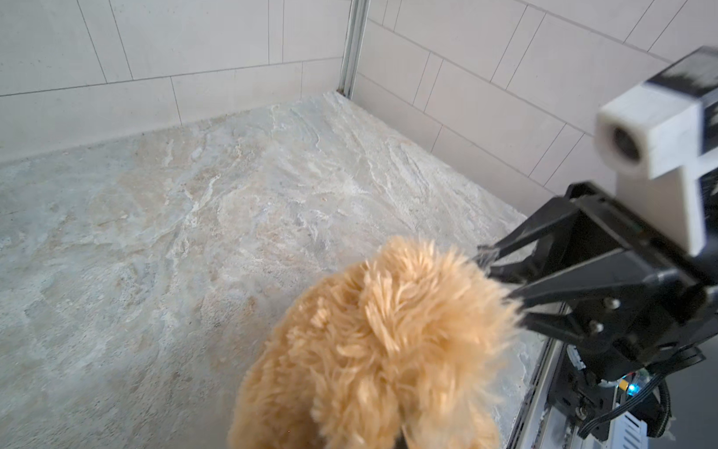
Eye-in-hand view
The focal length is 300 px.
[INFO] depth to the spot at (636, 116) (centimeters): 12.9
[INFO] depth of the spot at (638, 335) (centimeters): 17.5
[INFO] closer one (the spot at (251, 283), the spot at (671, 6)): spot at (251, 283)
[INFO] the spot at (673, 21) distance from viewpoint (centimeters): 46.4
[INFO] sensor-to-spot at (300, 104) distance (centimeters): 75.2
